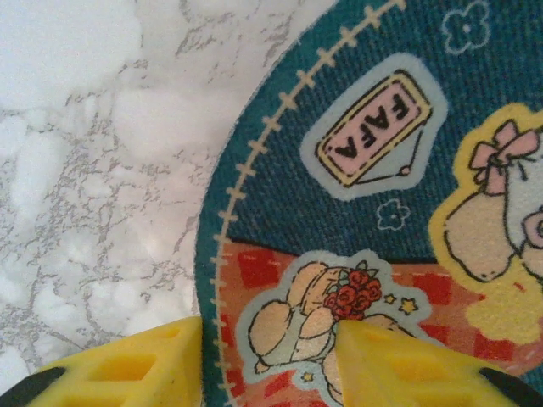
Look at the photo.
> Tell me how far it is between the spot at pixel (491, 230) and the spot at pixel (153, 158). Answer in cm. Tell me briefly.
About 8.9 centimetres apart.
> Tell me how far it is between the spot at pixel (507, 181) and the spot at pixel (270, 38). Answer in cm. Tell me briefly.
About 6.2 centimetres apart.
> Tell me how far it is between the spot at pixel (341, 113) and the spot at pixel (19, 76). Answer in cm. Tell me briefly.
About 9.9 centimetres apart.
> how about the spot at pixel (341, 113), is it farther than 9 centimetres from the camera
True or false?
False
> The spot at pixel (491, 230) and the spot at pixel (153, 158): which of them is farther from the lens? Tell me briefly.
Probably the spot at pixel (153, 158).
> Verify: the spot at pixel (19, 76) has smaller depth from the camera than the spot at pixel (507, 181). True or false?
False
